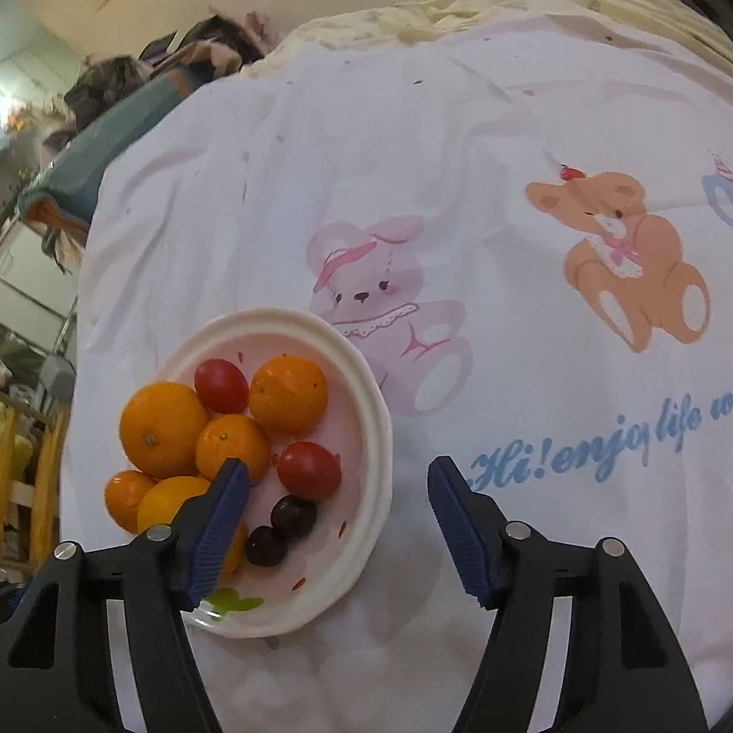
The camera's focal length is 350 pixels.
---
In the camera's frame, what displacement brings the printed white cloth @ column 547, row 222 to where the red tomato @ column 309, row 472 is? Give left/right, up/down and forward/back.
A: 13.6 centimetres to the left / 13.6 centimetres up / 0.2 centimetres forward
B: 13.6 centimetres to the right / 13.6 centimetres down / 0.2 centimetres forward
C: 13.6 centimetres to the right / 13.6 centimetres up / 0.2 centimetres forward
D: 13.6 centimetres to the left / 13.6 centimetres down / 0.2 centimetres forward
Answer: D
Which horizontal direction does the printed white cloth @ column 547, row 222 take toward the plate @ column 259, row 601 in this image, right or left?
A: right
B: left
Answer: B
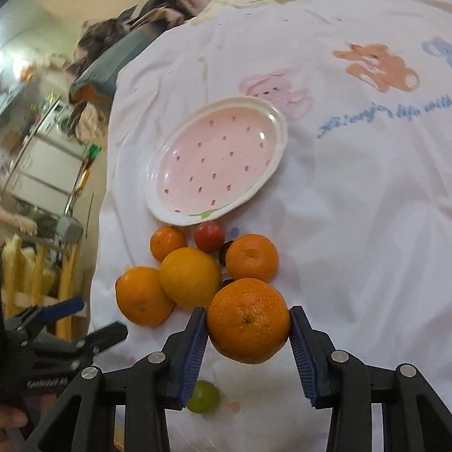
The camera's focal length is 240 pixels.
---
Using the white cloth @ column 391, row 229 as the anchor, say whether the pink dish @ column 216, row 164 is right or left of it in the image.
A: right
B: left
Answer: B
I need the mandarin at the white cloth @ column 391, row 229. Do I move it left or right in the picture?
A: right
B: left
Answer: A
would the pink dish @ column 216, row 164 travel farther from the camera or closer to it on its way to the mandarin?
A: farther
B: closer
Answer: B
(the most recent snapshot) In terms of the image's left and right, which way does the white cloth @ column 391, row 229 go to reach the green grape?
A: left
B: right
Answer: A
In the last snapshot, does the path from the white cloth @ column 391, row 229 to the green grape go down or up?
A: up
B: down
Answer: B
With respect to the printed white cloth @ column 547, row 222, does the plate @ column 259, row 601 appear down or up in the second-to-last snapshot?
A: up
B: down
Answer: B
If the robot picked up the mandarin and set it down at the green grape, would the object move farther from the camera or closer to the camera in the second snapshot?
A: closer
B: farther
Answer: B
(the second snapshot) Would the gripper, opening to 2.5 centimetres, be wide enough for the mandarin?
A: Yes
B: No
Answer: B
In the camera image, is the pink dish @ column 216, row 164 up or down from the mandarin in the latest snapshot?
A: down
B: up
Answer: B
